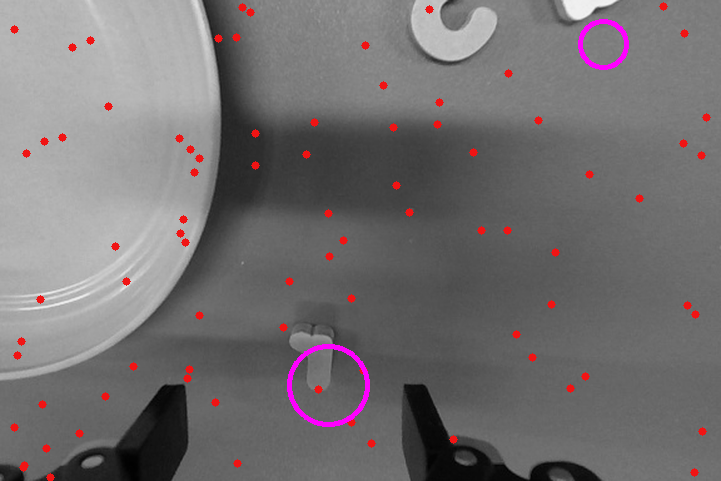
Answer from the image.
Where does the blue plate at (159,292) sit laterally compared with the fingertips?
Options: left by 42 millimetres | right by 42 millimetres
left by 42 millimetres

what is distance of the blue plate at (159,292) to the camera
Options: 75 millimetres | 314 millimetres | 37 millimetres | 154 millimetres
154 millimetres

